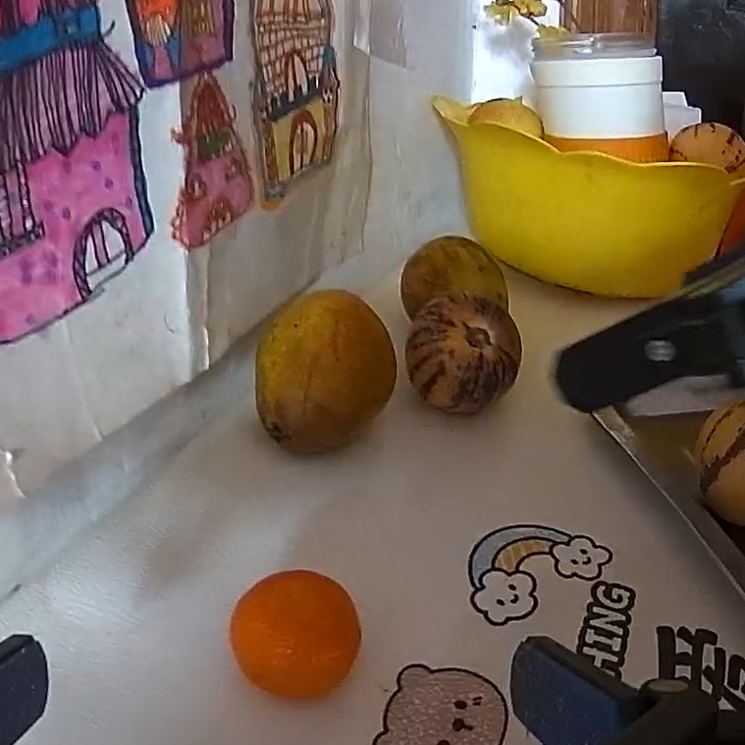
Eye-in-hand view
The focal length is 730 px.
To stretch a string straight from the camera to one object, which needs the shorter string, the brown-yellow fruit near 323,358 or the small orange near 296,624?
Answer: The small orange
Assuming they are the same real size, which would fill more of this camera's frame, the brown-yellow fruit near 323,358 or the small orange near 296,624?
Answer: The small orange
